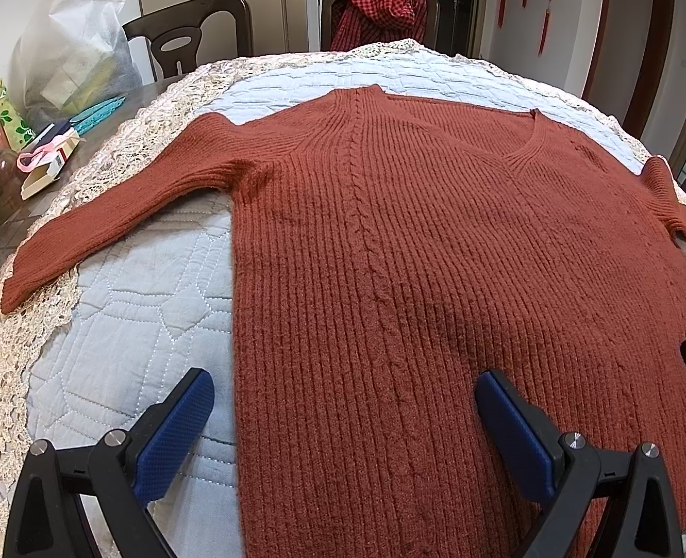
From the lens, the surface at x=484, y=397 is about 0.10 m away.
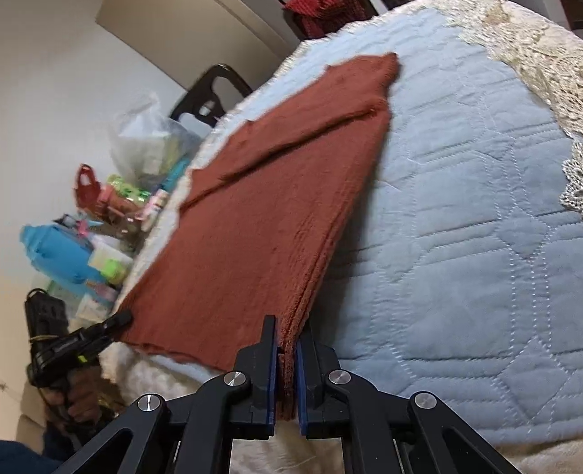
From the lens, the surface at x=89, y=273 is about 0.63 m away.
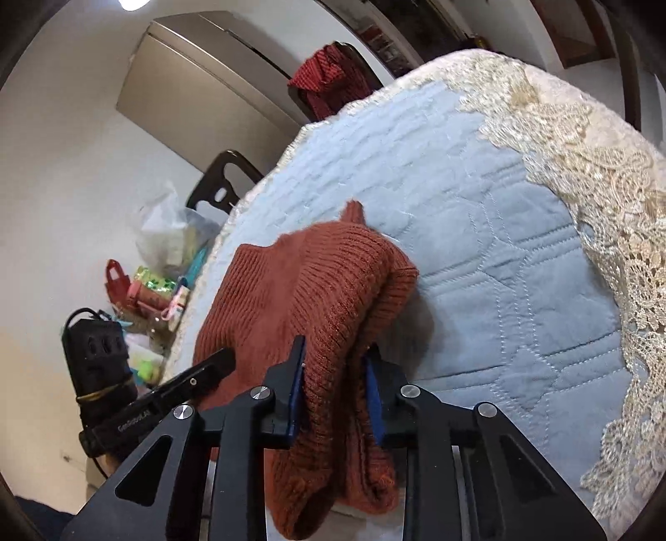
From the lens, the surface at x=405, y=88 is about 0.33 m away.
